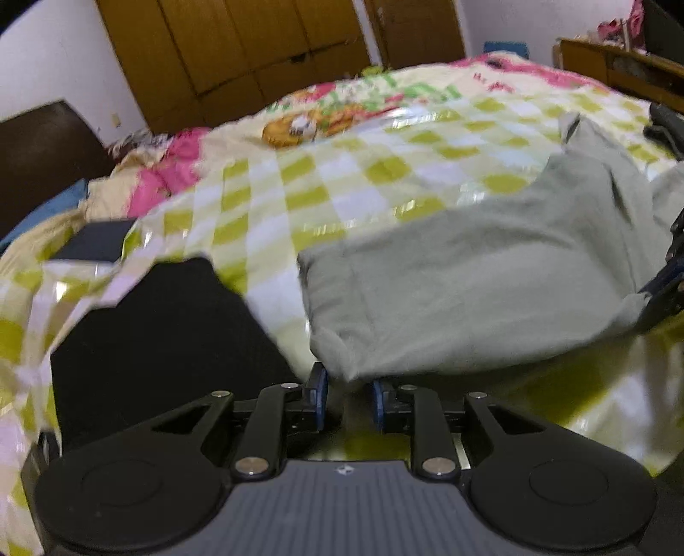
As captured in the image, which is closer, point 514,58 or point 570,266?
point 570,266

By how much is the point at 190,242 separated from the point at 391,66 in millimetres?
2818

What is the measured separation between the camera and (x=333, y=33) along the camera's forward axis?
165.0 cm

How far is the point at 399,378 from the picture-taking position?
5.25 inches

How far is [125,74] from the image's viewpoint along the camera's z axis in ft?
4.646

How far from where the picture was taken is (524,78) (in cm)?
67.6

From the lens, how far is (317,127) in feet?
2.214

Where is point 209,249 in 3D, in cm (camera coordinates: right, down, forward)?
(-17.3, -6.1, 38.3)

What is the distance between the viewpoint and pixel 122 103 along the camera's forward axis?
4.618 feet

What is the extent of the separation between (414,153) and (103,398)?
0.452m

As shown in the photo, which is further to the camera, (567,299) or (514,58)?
(514,58)

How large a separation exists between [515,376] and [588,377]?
0.058 m

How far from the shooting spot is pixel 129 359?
20.9 cm

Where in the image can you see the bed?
(342, 179)

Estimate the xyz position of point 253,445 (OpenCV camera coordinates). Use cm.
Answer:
(-2.1, 3.5, 6.6)

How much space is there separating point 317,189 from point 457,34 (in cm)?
317.6

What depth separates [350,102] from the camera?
857 millimetres

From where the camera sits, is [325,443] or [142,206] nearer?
[325,443]
